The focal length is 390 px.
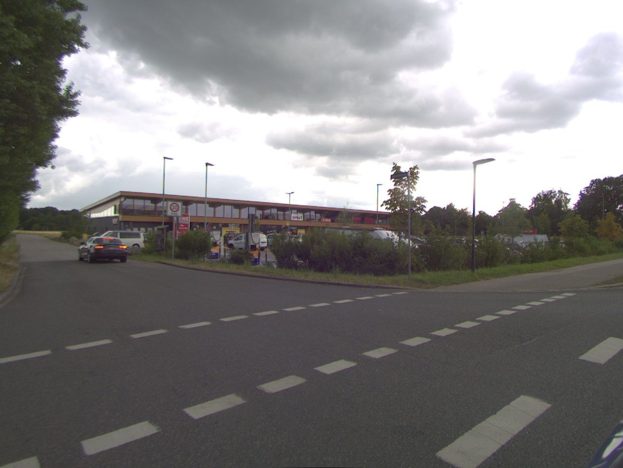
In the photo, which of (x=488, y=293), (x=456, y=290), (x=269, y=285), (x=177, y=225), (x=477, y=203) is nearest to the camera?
(x=488, y=293)

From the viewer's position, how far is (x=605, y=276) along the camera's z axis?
44.3 ft

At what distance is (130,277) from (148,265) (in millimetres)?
5709

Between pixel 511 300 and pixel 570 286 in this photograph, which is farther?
pixel 570 286

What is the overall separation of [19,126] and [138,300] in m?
6.05

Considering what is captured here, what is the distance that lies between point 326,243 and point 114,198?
62100mm

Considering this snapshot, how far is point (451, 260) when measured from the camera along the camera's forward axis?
1600 cm

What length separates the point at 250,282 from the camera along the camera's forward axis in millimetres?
12497

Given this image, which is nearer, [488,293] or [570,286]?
[488,293]

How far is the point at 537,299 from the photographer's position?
8405 millimetres

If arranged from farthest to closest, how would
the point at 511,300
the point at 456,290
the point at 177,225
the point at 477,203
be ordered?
the point at 177,225 → the point at 477,203 → the point at 456,290 → the point at 511,300

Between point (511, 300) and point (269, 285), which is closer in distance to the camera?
point (511, 300)

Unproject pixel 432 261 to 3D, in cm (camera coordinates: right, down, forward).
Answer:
(538, 117, 1699)

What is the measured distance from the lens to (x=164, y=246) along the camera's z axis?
27427 millimetres

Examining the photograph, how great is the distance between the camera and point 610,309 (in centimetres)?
724

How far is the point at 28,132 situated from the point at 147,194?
5983cm

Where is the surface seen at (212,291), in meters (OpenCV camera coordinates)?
(-2.67, 1.47, 10.49)

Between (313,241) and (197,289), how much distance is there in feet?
33.7

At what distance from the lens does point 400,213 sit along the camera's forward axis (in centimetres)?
1843

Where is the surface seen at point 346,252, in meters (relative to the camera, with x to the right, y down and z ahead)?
(1.55, 0.81, 17.06)

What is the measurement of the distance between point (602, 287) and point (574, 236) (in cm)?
2681

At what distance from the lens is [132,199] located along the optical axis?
6847cm

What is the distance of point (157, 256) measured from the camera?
25.0 metres
